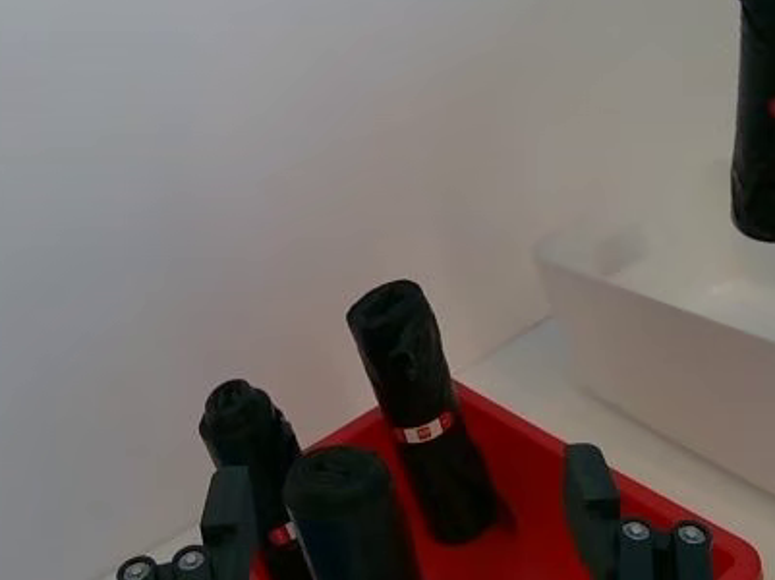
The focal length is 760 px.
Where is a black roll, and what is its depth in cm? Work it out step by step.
Pixel: (352, 532)
Edge pixels: (308, 561), (406, 532)
Apparent size = sqrt((406 - 308)^2 + (561 - 532)^2) = 102 px
Actual size: about 3.8 cm
Distance = focal length * actual size / apparent size = 760 * 3.8 / 102 = 28.3 cm
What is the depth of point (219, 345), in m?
0.528
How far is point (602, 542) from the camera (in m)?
0.156
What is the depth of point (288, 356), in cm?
55.6
